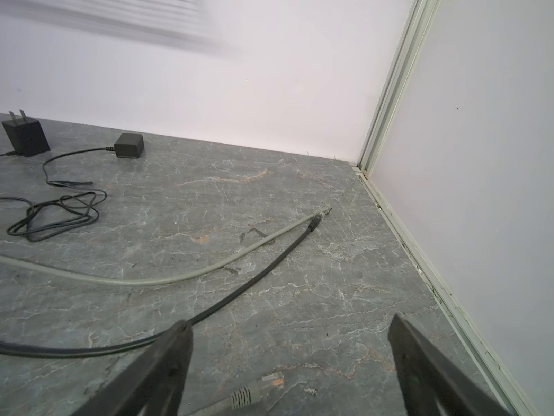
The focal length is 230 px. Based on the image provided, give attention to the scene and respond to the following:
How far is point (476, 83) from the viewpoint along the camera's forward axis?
343 millimetres

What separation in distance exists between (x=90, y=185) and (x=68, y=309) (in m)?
0.205

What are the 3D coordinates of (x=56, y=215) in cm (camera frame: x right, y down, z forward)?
(-27.8, 0.8, 31.5)

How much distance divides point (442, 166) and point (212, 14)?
20.37 inches

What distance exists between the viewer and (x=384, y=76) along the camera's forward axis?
0.529m

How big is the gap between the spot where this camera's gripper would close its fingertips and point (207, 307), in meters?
0.177

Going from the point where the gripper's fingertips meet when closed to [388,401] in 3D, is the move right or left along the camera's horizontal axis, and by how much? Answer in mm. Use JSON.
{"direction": "right", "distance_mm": 93}

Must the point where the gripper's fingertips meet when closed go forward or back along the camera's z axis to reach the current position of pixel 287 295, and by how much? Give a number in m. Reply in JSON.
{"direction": "forward", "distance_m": 0.175}

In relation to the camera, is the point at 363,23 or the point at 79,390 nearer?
the point at 79,390

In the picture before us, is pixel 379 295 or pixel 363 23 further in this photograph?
pixel 363 23

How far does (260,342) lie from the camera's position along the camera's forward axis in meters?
0.229

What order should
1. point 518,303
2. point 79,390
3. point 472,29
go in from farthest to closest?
point 472,29, point 518,303, point 79,390

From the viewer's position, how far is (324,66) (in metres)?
0.513

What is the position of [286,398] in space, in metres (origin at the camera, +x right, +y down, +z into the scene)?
(0.009, 0.148, 0.199)

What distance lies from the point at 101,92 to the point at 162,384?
61.8cm

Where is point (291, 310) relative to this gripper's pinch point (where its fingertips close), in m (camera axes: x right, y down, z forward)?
(0.012, 0.057, 0.162)

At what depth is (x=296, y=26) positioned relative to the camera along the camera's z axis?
1.545 ft

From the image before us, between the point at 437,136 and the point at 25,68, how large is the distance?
81.2 cm

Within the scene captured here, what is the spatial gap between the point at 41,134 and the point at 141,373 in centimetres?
50.8

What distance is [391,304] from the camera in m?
0.280

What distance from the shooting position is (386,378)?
219 mm

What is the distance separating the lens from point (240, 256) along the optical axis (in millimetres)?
304

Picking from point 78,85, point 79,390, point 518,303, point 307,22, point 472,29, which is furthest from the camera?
point 78,85

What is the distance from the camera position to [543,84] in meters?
0.261

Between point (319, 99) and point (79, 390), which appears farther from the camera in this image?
point (319, 99)

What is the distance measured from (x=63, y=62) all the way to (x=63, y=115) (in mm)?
103

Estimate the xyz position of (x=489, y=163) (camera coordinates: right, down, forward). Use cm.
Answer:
(31.0, -6.1, 31.9)
